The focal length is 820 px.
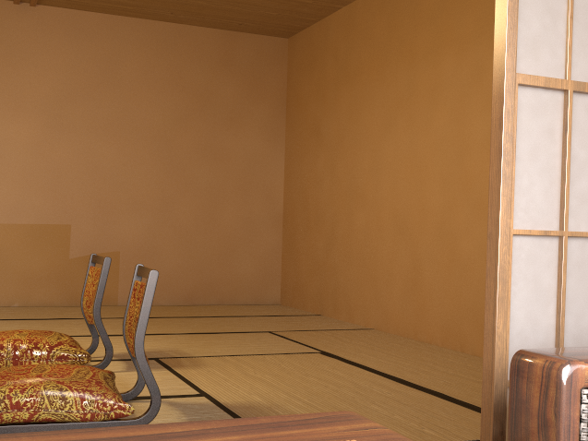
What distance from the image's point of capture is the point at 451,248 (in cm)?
498

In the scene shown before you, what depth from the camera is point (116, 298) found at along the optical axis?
7162mm

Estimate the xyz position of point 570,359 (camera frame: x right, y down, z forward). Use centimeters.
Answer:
(38, 19, 110)

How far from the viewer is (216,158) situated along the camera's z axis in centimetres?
749

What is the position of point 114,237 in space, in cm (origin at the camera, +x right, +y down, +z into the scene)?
(-154, 15, 716)

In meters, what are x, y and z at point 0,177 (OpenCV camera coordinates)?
(-2.39, -0.35, 6.83)

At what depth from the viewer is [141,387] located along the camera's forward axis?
3244 millimetres

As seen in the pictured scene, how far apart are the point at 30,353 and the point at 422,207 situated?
2.67 m

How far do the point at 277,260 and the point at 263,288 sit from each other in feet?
0.96

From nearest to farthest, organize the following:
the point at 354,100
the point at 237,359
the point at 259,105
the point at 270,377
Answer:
the point at 270,377 < the point at 237,359 < the point at 354,100 < the point at 259,105

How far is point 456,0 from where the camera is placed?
16.5ft

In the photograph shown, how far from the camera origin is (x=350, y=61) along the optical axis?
6.45m

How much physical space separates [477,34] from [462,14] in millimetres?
231

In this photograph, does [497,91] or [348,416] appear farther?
[497,91]

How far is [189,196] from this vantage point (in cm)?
740

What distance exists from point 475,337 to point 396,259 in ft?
3.52

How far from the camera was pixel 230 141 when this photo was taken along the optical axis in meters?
7.54

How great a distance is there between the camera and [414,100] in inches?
216

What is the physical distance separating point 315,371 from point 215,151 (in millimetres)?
3800

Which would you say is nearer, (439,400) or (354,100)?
(439,400)

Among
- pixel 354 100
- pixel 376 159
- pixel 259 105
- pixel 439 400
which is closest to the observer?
pixel 439 400

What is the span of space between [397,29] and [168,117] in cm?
246

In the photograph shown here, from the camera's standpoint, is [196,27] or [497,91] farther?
[196,27]
